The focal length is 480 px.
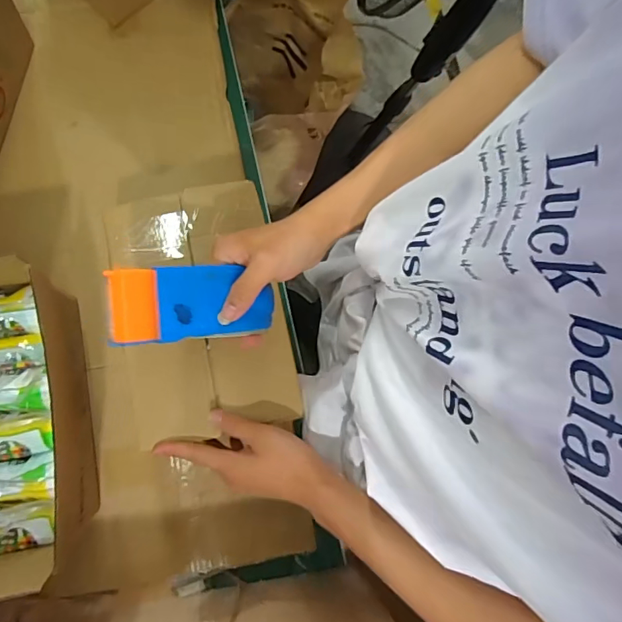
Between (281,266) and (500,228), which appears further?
(281,266)

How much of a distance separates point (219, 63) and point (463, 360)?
57.9 cm

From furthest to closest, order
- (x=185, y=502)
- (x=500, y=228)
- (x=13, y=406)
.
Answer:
1. (x=185, y=502)
2. (x=13, y=406)
3. (x=500, y=228)

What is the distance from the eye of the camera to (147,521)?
56.0 cm

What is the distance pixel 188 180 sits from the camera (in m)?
0.63

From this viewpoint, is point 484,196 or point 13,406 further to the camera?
point 13,406

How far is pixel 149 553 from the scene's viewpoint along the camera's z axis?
558mm

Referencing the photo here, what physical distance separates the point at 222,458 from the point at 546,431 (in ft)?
1.01

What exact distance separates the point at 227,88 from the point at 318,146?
0.31m

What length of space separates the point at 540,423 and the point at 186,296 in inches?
9.42

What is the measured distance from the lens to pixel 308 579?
0.59 meters

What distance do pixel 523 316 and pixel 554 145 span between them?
8.1 cm

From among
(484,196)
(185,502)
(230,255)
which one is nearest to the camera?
(484,196)

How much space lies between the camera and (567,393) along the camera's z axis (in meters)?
0.23

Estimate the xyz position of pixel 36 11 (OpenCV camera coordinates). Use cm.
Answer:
(-39.0, -42.8, 59.1)

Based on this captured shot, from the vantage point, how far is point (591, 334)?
0.735 ft

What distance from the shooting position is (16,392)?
447 millimetres

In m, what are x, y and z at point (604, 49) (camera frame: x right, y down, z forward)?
(0.140, -0.130, 0.262)

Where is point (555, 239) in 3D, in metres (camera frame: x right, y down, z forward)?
(0.097, -0.031, 0.222)

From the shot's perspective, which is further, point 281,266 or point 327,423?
point 327,423

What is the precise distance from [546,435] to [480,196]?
0.13 m

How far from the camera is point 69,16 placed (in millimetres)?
611

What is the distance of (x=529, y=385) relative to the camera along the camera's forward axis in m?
0.24
